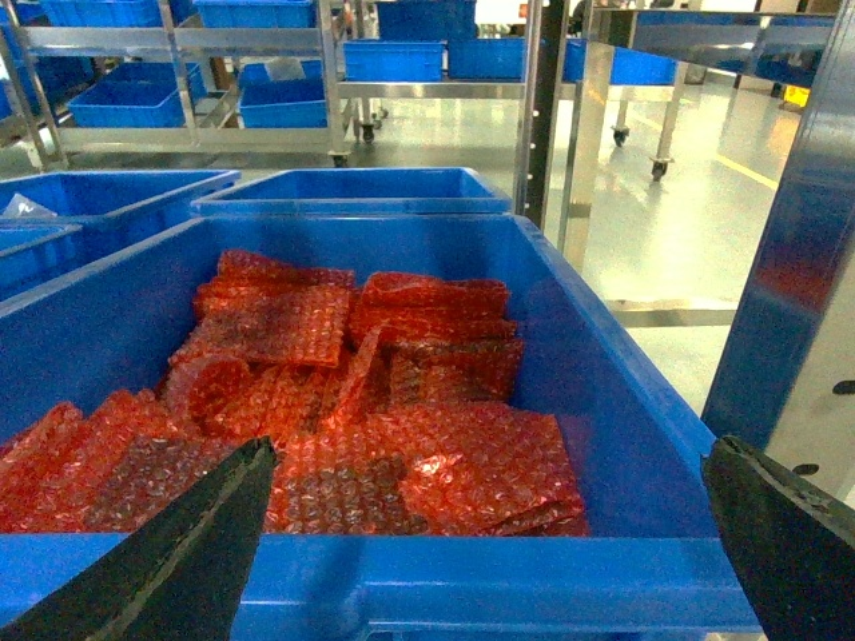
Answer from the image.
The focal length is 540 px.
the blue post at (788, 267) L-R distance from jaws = 14 cm to the right
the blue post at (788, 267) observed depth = 22 cm
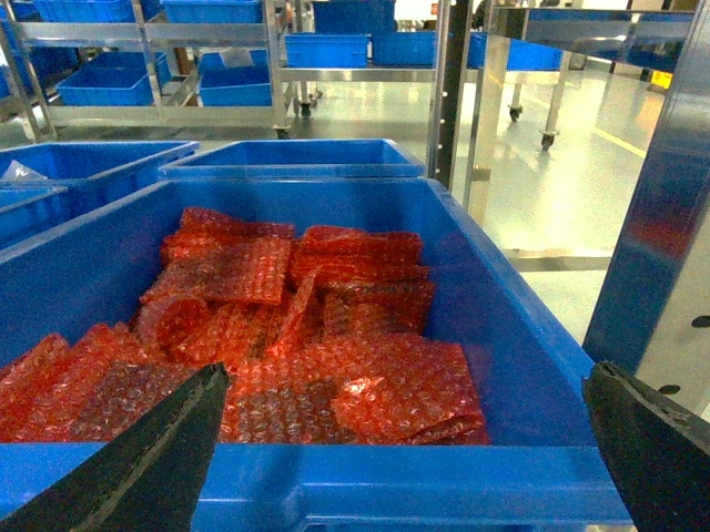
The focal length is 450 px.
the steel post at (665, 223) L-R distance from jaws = 14 cm to the right
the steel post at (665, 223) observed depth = 22 cm
